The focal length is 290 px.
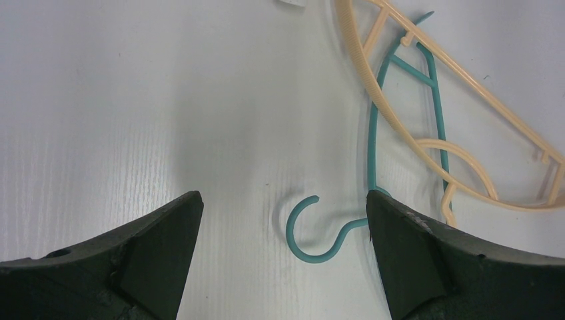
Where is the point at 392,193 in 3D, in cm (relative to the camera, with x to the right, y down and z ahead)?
(10.6, 3.3, 29.0)

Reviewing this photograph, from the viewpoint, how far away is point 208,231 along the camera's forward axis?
23.9cm

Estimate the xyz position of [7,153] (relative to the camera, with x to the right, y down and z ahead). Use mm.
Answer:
(-195, -6, 199)

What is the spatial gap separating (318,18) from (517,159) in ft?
0.950

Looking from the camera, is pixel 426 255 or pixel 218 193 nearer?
pixel 426 255

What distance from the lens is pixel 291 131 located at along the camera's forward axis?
258 millimetres

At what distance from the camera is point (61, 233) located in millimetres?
208

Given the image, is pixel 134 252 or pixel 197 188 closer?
pixel 134 252

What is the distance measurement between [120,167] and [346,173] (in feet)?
0.632

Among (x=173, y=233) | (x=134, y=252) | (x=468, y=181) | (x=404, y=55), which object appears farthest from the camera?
(x=468, y=181)

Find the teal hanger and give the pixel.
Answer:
(372, 139)

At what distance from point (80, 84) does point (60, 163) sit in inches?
2.34

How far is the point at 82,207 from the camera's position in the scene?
212mm

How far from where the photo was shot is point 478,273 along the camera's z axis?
0.206 feet

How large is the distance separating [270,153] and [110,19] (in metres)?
0.160

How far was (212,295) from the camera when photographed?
24.1 centimetres

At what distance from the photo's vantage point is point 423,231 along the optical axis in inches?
3.55

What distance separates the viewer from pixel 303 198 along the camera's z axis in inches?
10.35
